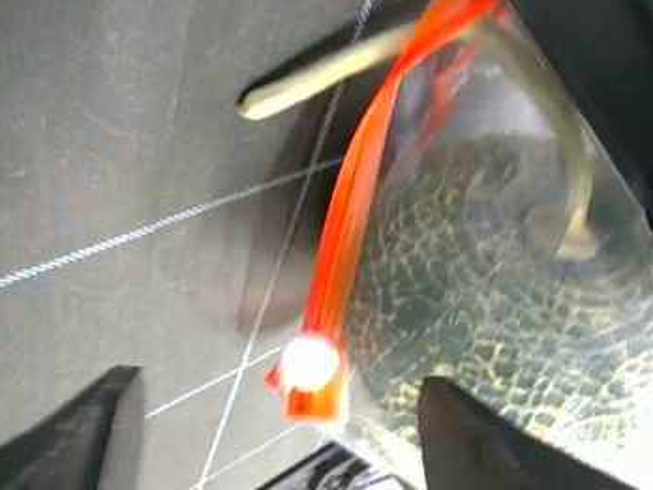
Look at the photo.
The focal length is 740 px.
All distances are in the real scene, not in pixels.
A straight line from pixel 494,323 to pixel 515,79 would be 6 cm long.
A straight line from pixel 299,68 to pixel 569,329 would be 9 cm long.
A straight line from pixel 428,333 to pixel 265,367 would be 14 cm long.
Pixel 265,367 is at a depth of 32 cm.
